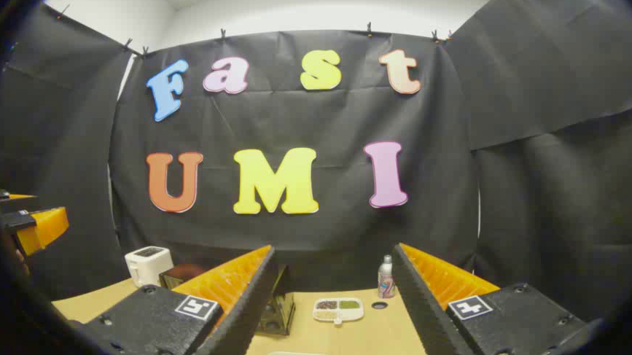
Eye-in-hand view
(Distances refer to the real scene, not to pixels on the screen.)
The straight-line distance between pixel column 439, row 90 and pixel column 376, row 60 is 35.3 cm.
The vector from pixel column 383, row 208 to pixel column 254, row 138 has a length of 62.6 cm.
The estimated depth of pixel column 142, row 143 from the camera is 86.4 cm.
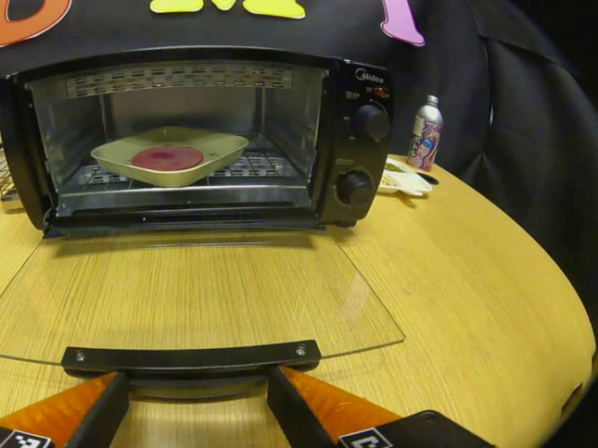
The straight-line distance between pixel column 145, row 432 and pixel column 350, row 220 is 26.8 cm.
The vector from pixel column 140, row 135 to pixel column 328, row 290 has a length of 29.3 cm.
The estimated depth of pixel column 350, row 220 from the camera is 30.2 cm.
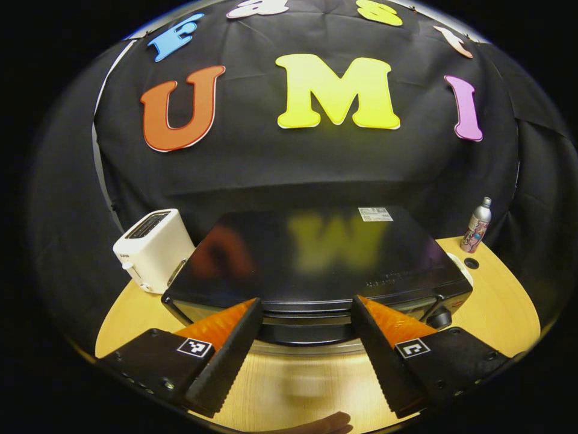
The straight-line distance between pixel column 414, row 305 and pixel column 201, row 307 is 18.0 cm.
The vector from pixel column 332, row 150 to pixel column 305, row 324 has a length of 45.5 cm.
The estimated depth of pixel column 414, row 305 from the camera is 11.6 cm.
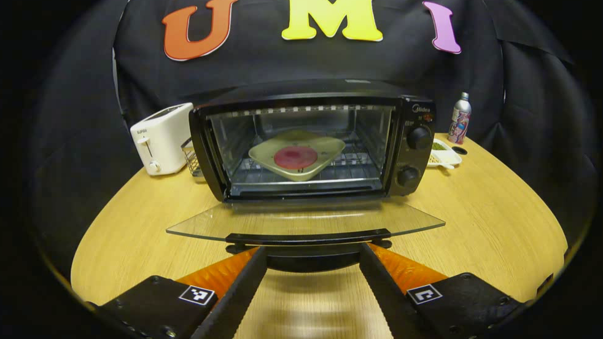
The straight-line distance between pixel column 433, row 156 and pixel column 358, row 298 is 38.2 cm.
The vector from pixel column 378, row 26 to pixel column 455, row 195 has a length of 63.2 cm.
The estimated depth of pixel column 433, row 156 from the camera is 38.4 cm.
